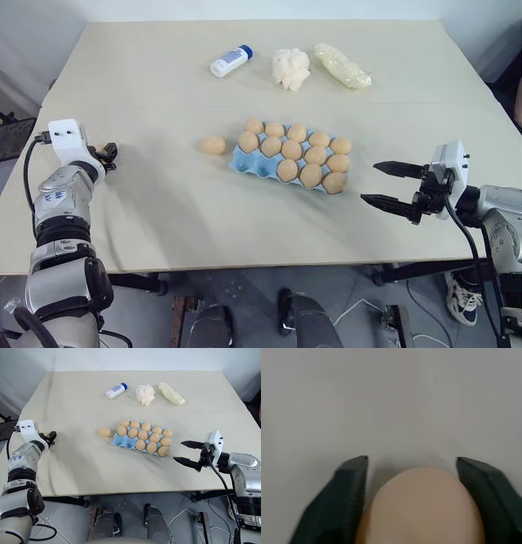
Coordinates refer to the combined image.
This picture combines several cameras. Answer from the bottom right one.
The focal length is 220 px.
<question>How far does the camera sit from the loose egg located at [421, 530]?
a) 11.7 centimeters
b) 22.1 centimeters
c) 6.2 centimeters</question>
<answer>c</answer>
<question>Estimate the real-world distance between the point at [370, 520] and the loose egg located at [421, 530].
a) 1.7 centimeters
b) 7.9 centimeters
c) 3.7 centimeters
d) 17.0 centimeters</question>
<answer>a</answer>
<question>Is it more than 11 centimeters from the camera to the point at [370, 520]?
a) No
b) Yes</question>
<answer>a</answer>
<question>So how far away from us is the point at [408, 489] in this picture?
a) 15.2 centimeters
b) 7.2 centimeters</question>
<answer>b</answer>
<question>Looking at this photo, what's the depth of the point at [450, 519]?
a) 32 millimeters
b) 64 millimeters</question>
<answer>b</answer>
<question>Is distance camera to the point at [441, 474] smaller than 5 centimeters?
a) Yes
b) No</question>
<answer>b</answer>
